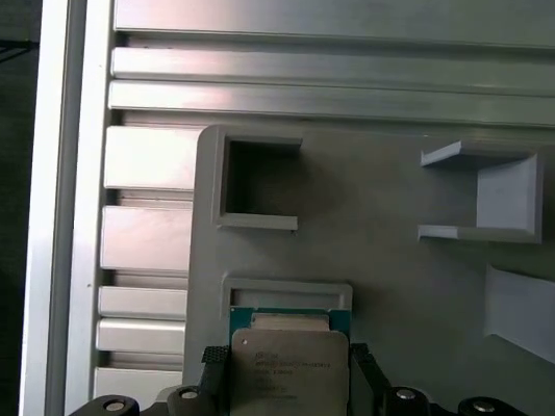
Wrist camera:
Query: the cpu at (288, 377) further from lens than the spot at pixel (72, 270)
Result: No
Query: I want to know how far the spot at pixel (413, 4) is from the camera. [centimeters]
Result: 20.7
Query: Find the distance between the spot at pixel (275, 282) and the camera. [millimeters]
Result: 185
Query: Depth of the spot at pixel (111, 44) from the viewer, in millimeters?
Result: 204
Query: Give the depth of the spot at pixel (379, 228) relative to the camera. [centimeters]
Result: 19.8
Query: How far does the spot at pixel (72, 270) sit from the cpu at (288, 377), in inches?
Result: 4.8
